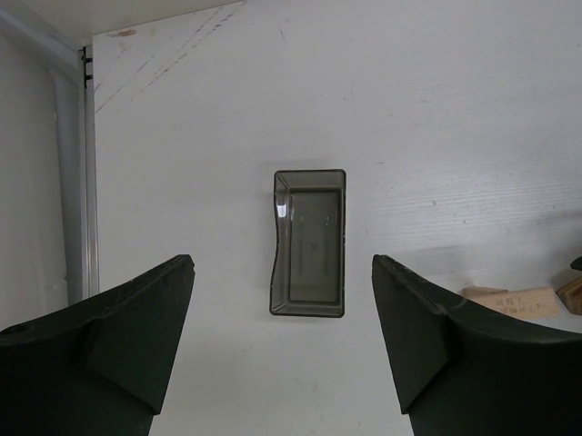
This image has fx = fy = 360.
The depth at the spot at pixel (x=442, y=406) is 8.0 cm.
The depth at the spot at pixel (x=524, y=330) is 6.9 cm.
The depth at the spot at pixel (x=192, y=32) is 51.2 cm.
